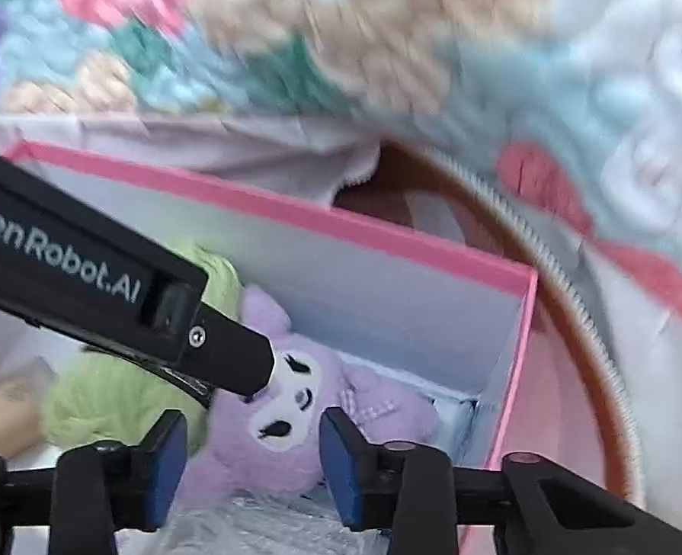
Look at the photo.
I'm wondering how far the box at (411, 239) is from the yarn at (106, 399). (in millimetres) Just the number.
149
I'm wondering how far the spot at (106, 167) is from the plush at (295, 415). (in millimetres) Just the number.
160
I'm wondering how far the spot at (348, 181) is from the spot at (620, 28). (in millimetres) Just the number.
193
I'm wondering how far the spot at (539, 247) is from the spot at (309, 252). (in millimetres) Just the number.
104
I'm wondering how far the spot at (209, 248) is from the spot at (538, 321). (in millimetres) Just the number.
167
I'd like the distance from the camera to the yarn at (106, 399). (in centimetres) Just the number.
23.1
